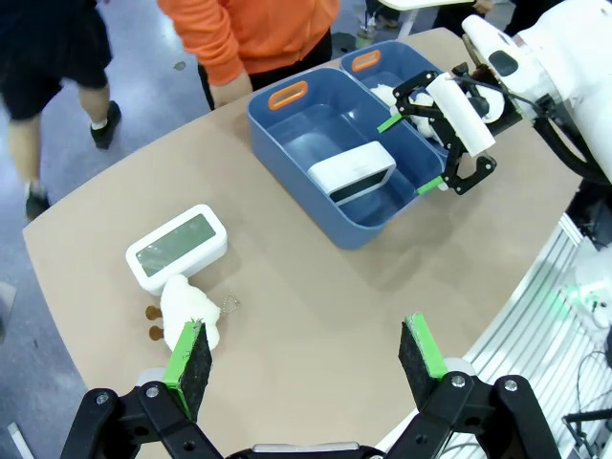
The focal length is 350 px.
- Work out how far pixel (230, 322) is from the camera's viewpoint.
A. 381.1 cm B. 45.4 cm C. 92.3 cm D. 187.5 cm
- B
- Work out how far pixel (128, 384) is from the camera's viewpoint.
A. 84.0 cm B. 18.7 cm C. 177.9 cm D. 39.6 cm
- D
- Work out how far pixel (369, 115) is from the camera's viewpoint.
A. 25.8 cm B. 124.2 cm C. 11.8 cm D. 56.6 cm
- D
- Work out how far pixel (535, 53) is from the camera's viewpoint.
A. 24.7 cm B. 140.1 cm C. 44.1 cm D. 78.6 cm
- A
